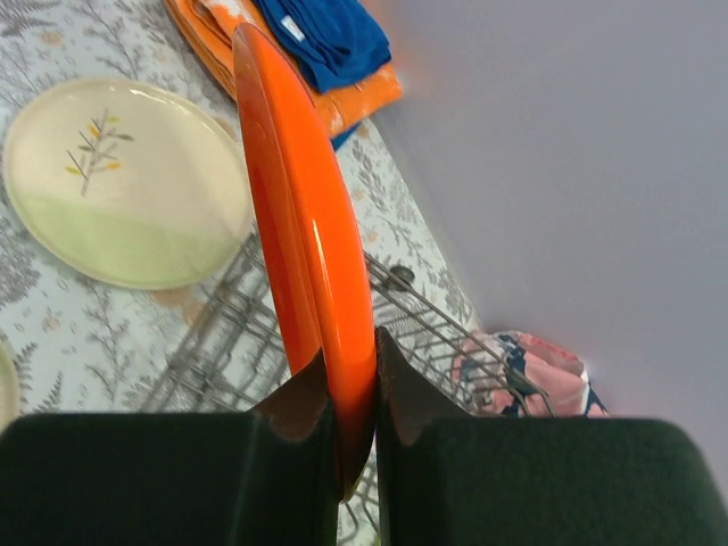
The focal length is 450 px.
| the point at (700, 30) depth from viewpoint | 39.0 cm |
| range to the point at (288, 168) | 9.6 cm |
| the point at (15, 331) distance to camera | 33.4 cm |
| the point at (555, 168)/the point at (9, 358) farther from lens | the point at (555, 168) |
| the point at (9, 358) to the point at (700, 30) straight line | 62.2 cm |
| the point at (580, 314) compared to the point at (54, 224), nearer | the point at (54, 224) |
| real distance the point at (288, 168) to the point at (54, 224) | 36.5 cm |
